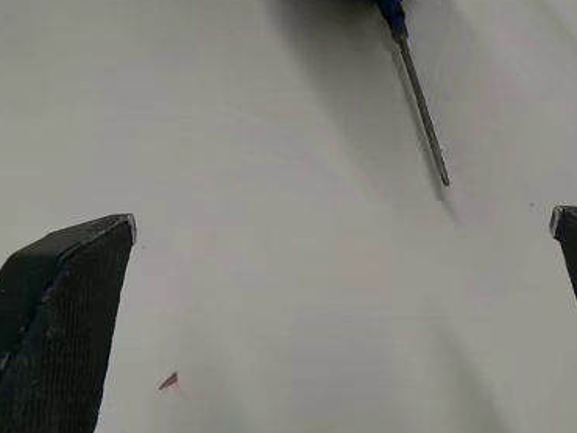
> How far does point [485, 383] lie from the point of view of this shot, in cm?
around 21.1 cm
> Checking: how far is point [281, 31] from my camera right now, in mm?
around 272 mm
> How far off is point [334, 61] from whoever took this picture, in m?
around 0.269 m
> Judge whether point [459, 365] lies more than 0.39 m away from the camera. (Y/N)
N
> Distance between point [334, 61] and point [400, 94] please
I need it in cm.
around 3.2 cm
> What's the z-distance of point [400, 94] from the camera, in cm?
around 26.7 cm
